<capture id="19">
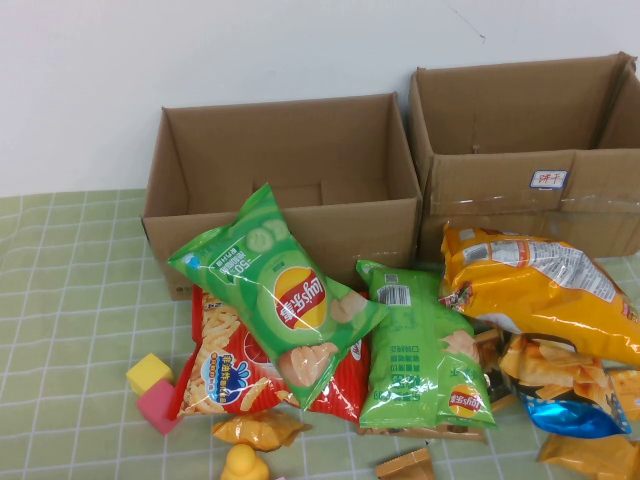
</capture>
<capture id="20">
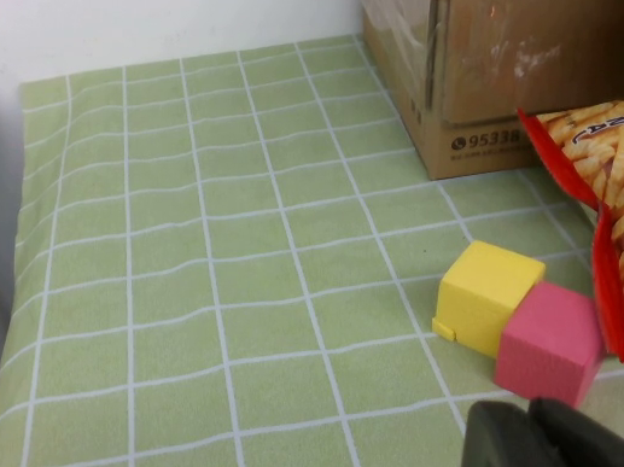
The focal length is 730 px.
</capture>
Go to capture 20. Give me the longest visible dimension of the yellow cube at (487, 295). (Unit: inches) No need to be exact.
About 2 in.
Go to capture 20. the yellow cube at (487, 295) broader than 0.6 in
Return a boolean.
True
